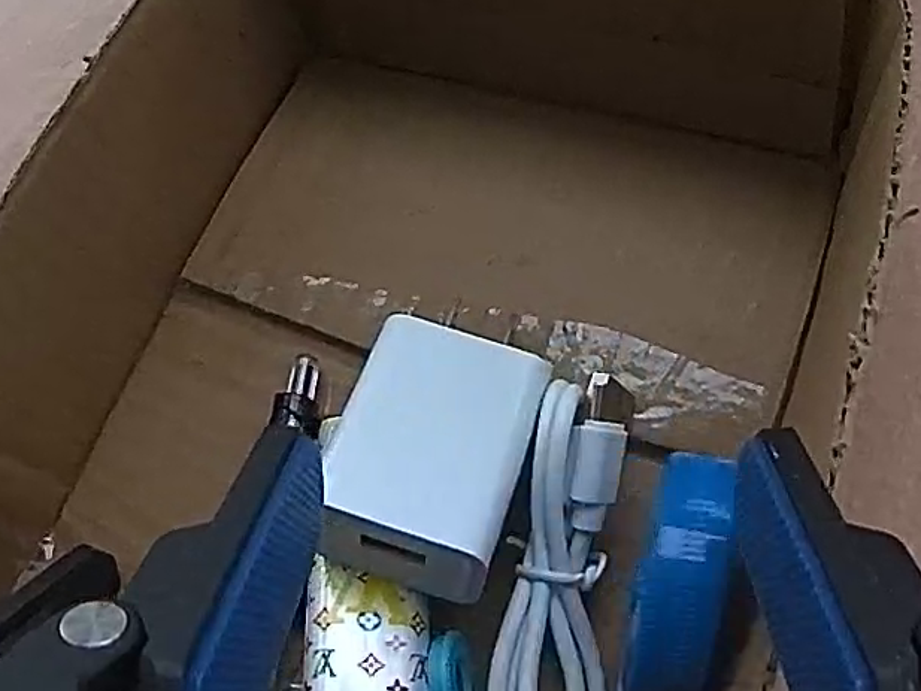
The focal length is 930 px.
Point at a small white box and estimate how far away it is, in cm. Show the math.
Location: (426, 455)
Edge pixels: (337, 428), (514, 485)
Size in pixels = √((514 - 337)² + (485 - 428)²) = 186 px
Actual size ≈ 3.4 cm
Distance = focal length × actual size / size in pixels = 930 × 3.4 / 186 = 17.0 cm
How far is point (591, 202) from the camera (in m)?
0.221
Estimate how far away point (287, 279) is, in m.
0.225
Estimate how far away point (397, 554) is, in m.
0.157
